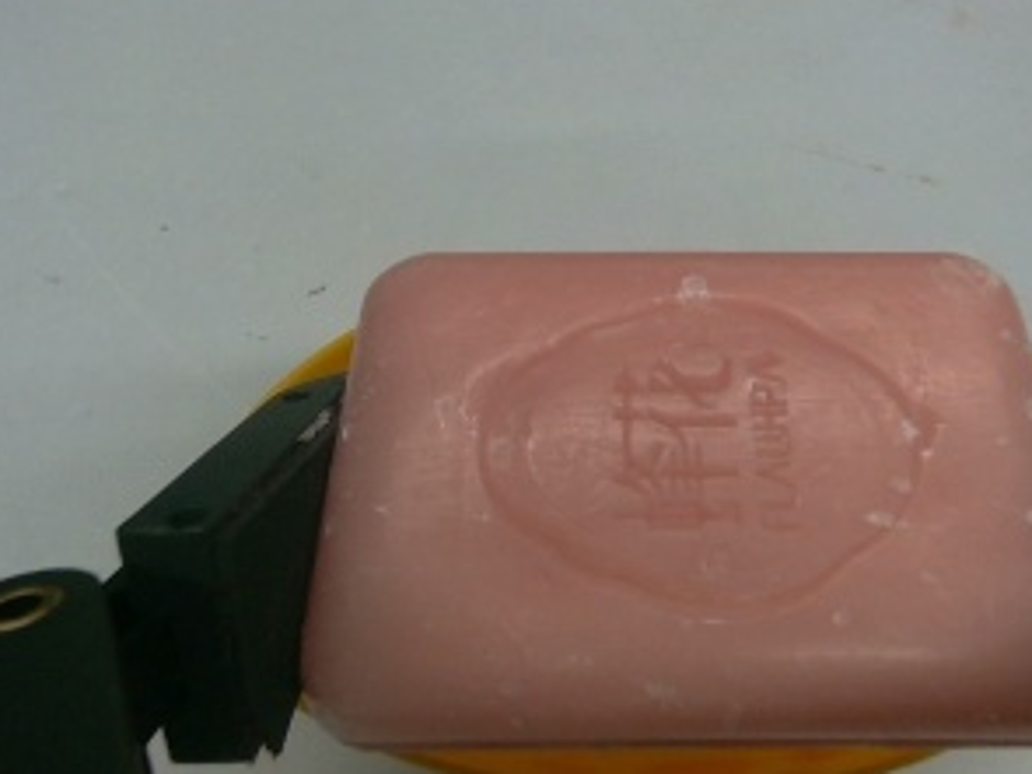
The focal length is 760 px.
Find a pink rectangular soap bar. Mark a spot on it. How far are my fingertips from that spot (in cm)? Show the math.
Where the fingertips would meet: at (673, 422), depth ≈ 11.4 cm
Pink rectangular soap bar: at (704, 520), depth ≈ 6.8 cm
Ahead = object depth − fingertip depth = 6.8 − 11.4 = -4.6 cm
Right of the fingertips ≈ -0.1 cm
Down from the fingertips ≈ 0.6 cm
Distance = √(ahead² + right² + down²) = √((-4.6)² + (-0.1)² + 0.6²) = 4.6 cm
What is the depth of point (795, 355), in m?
0.075
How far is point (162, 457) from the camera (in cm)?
16.0
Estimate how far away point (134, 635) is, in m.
0.063
